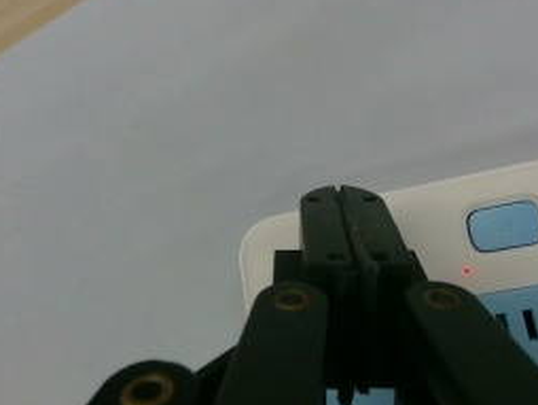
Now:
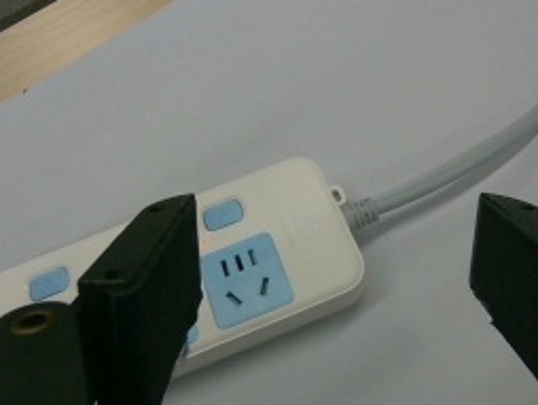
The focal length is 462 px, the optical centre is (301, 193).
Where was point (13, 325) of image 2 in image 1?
on the gripper
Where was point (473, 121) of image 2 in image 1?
out of view
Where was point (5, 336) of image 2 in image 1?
on the gripper
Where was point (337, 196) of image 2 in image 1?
out of view
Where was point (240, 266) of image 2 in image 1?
out of view
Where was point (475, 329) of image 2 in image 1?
out of view
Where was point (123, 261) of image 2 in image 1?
on the gripper
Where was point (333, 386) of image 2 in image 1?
out of view
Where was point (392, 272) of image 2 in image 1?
out of view
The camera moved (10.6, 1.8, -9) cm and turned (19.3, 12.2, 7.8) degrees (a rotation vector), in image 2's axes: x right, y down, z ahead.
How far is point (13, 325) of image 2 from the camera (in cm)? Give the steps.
Same point in image 1: it moves with the camera, so can't triangulate
Depth ≈ 6.6 cm
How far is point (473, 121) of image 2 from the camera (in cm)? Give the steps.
Same point in image 1: out of view, so can't triangulate
Depth ≈ 25.8 cm
